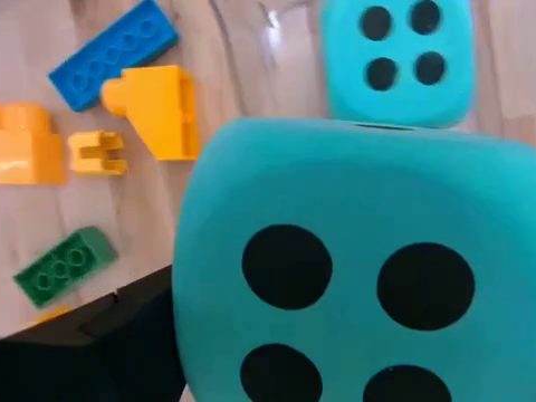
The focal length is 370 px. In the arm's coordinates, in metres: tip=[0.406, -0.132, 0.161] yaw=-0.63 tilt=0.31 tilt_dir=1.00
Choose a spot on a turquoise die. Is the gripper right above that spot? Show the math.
Turquoise die: at (373, 268)
Where the gripper would land: (358, 264)
Offset right in the picture ~ -0.001 m
Offset up in the picture ~ 0.009 m
Picture right, in the arm's axes = (cos(yaw), sin(yaw)) = (cos(-0.63), sin(-0.63)) = (0.808, -0.589)
Picture up, in the arm's axes = (-sin(yaw), cos(yaw)) = (0.589, 0.808)
Move = offset right * picture right + offset up * picture up = -0.001 * (0.808, -0.589) + 0.009 * (0.589, 0.808) = (0.004, 0.008) m
Target = tip + move = (0.406, -0.132) + (0.004, 0.008) = (0.410, -0.124) m
Distance to move = sqrt(0.004**2 + 0.008**2) = 0.009 m
Lined up (within 0.02 m)? 0.009 < 0.02, so yes
